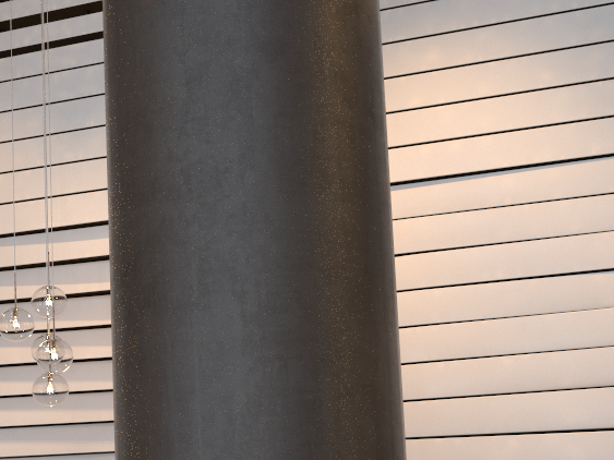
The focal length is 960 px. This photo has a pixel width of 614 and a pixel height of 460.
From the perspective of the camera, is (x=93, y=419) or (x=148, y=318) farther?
(x=93, y=419)

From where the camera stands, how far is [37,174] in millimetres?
5517

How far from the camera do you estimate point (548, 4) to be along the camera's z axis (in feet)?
15.5

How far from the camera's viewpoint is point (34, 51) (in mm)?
5796

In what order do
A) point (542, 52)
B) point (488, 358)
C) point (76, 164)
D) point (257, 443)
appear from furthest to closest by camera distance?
1. point (76, 164)
2. point (542, 52)
3. point (488, 358)
4. point (257, 443)

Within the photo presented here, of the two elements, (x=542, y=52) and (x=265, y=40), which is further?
(x=542, y=52)

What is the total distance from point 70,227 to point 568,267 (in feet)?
9.01

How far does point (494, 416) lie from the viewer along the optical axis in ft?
14.0

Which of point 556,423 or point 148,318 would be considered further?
point 556,423

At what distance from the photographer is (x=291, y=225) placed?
3.67 ft

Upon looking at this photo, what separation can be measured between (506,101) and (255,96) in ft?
12.2

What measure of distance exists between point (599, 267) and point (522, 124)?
785mm

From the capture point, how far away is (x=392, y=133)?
4860 millimetres

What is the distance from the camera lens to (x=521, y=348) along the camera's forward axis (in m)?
4.38

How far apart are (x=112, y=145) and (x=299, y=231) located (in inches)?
11.2

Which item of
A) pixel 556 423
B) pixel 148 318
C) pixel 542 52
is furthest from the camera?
pixel 542 52

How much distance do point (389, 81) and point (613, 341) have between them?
1704 millimetres

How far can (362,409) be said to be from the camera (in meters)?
1.12

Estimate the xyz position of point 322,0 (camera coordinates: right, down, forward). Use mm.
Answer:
(19, -276, 1202)

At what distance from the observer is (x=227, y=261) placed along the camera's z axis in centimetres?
110

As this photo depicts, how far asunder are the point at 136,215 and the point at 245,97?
19 centimetres

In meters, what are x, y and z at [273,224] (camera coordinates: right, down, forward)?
(-0.04, -0.01, 1.11)

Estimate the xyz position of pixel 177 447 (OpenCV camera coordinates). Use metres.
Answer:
(-0.15, 0.25, 1.08)
